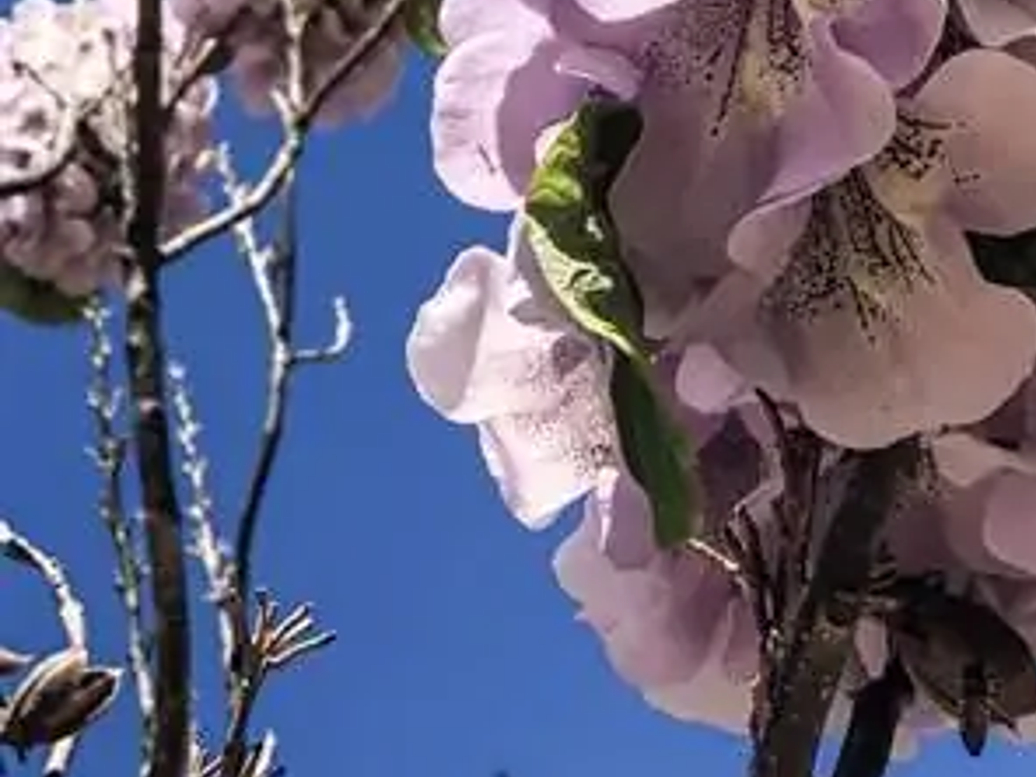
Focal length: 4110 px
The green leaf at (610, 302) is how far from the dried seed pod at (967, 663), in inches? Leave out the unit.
3.7
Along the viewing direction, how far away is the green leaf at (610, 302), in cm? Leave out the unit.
59.7
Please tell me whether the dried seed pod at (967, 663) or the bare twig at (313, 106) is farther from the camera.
bare twig
